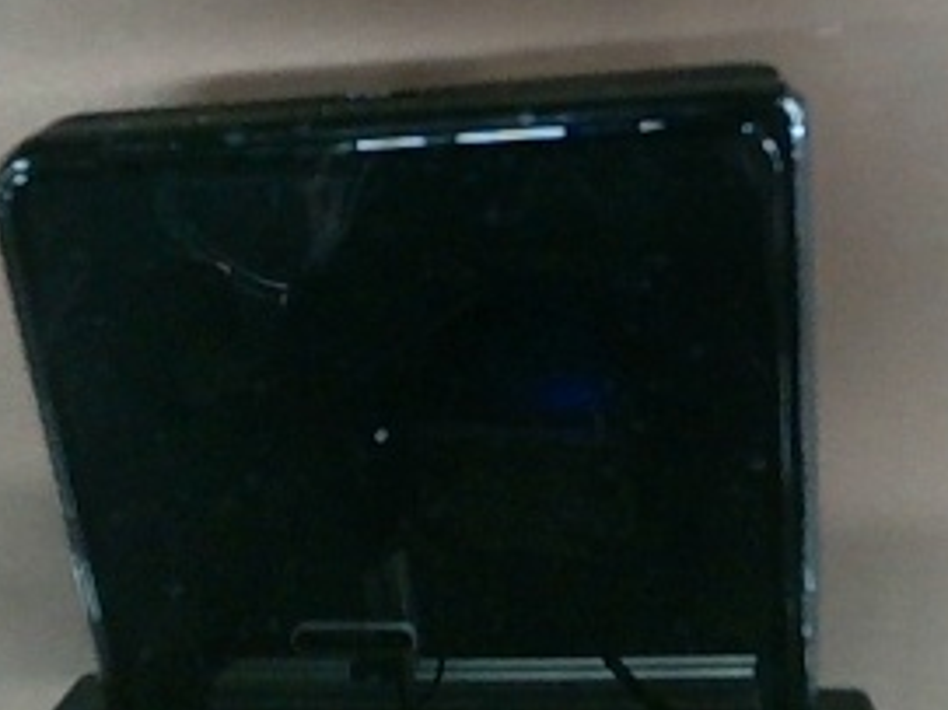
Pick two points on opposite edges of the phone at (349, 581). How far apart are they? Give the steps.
True size: about 7.1 cm
Edges: (86, 590), (810, 567)
Size in the image = sqrt((810 - 86)^2 + (590 - 567)^2) = 724 px
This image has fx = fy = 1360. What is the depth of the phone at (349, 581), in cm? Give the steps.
Distance = focal length * true size / size in the image = 1360 * 7.1 / 724 = 13.3 cm
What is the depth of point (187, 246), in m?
0.12
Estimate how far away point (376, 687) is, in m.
0.13
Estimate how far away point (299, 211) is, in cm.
11.9
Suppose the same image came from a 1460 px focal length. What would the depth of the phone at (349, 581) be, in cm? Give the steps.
Distance = focal length * true size / size in the image = 1460 * 7.1 / 724 = 14.3 cm
